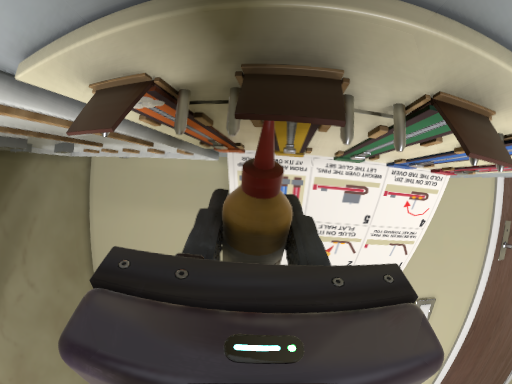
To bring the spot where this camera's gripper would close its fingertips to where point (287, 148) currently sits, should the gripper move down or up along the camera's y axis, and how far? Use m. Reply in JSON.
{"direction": "up", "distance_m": 0.052}

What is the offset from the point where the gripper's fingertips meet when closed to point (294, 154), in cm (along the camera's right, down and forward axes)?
(4.6, -5.3, 10.7)

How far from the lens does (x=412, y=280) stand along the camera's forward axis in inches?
22.04

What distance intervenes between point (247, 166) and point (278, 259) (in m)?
0.058

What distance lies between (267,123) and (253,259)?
0.070 m

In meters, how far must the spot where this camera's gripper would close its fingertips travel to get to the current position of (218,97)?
0.079

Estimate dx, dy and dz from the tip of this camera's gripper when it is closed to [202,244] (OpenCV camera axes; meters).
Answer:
(-0.023, 0.015, -0.063)

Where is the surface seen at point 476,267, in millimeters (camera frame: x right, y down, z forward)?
(768, 263, 519)

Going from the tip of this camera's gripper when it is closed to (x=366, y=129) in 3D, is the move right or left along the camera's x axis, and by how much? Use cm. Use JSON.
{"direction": "right", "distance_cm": 7.1}

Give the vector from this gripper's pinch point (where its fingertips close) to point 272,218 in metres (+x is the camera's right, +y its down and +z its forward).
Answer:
(0.008, 0.004, -0.054)

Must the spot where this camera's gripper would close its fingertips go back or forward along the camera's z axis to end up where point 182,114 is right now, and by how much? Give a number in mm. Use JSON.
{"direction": "back", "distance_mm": 63}

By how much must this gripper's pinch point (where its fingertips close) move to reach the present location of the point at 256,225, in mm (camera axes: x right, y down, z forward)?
(1, 7, -55)

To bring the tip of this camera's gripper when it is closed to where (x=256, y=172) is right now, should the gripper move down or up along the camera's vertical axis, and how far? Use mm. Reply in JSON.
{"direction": "up", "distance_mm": 17}

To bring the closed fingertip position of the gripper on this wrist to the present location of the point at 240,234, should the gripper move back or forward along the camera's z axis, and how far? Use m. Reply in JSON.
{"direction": "back", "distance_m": 0.052}

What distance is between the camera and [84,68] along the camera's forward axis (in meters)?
0.067

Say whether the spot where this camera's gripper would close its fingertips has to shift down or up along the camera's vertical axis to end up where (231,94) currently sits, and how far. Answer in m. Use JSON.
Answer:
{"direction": "up", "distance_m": 0.052}

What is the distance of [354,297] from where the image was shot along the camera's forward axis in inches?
2.49

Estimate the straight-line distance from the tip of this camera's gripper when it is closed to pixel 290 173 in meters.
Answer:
0.236

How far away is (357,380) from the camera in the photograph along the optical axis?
38 millimetres

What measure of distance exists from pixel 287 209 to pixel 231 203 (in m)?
0.029
